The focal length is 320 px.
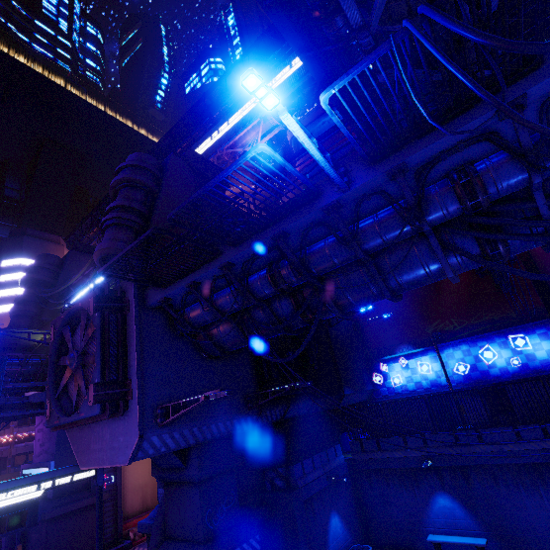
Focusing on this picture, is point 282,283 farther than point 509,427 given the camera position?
No

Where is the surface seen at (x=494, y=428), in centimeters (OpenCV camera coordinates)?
(1025, 726, 1509)

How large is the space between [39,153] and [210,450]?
83606 millimetres

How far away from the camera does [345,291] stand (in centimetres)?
906

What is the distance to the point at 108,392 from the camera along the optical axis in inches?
368

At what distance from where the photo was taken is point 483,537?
1438 cm

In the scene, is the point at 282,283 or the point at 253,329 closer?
the point at 282,283

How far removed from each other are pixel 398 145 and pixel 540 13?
7.91 ft

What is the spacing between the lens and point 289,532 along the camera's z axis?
1324 centimetres

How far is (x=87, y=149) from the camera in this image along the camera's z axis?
74.1 m

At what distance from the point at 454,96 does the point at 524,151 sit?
163 centimetres

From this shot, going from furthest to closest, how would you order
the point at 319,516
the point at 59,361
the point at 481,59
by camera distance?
the point at 319,516 > the point at 59,361 > the point at 481,59

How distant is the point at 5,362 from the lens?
22.1m

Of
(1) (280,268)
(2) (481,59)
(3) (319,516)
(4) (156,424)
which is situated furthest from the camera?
(3) (319,516)

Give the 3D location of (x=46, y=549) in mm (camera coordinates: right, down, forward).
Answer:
(-15628, 18809, 20004)

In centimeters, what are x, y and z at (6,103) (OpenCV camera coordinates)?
(-5291, -3363, 6125)

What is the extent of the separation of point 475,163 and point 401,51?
9.32 ft

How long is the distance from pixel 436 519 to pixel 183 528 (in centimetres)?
1246

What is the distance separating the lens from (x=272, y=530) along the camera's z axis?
1377 cm

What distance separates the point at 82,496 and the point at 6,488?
17.0 metres

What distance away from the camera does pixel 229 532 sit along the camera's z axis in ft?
37.1

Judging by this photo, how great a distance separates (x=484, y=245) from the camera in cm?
735

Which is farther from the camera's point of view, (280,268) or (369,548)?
(369,548)
